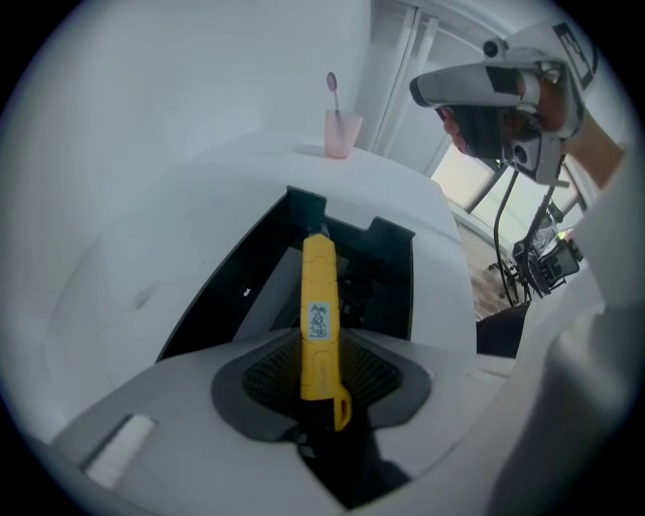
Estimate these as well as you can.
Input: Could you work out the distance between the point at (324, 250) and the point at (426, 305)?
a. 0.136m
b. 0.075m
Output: a.
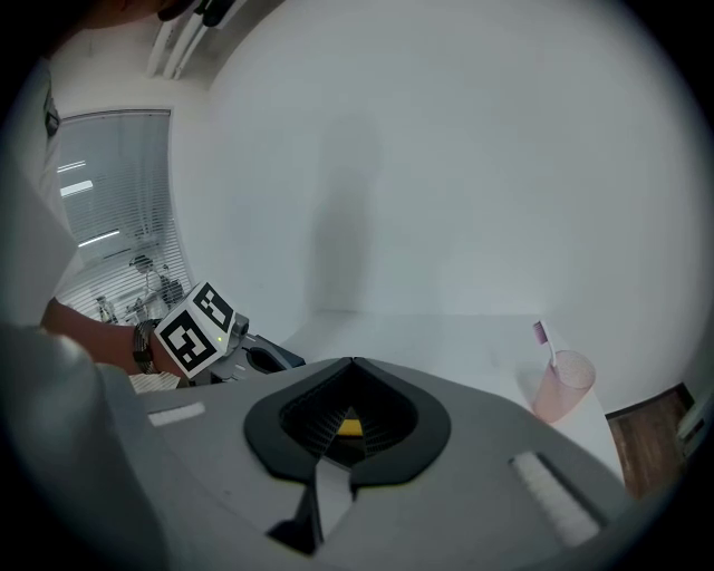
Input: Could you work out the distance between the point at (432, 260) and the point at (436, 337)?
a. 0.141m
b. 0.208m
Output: b.
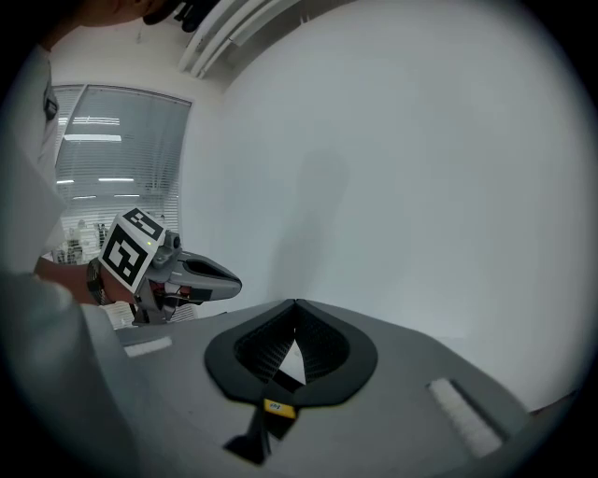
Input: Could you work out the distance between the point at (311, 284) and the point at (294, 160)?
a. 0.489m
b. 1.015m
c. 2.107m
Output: a.
